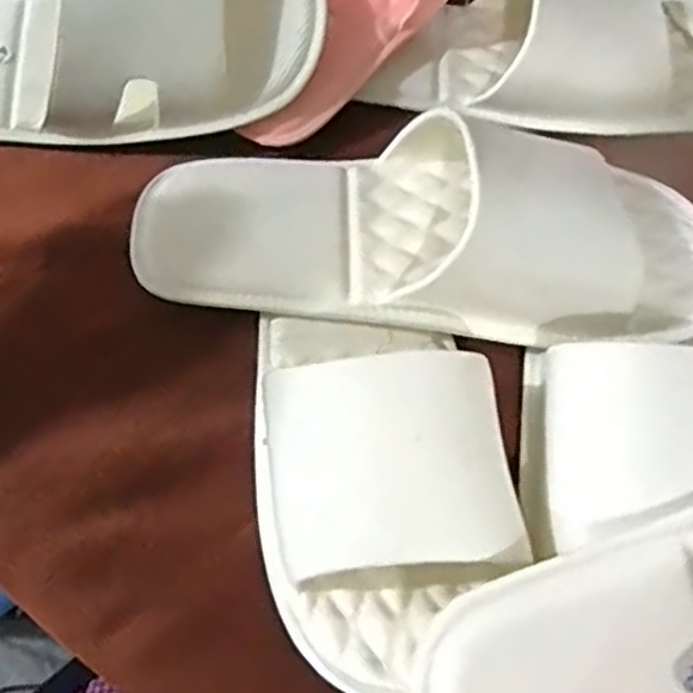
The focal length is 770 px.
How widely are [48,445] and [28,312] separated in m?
0.068

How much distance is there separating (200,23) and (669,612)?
1.046ft

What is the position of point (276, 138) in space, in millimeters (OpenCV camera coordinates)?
(-37, -111, 399)

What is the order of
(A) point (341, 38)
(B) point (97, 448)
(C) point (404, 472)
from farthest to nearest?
(A) point (341, 38) → (B) point (97, 448) → (C) point (404, 472)

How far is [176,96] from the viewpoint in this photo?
1.250ft

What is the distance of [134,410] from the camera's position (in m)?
0.333

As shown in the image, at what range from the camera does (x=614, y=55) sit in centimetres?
42.7

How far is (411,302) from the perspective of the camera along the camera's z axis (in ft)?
1.112

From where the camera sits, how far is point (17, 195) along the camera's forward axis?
385mm

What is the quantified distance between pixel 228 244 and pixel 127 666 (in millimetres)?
177

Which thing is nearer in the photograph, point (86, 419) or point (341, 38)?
point (86, 419)

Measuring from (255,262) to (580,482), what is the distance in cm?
15.8

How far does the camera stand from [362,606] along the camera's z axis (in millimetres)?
292

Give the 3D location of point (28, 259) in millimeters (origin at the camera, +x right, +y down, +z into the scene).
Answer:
(-159, -43, 364)

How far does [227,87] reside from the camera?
0.385m

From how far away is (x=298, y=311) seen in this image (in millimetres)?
345

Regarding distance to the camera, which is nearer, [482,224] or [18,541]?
[18,541]

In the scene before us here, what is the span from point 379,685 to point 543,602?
6.1cm

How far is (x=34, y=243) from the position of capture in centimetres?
36.9

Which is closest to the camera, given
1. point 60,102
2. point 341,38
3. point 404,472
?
point 404,472

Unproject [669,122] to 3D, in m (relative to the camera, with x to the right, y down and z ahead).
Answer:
(0.172, -0.123, 0.435)

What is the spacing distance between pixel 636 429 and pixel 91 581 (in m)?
0.212
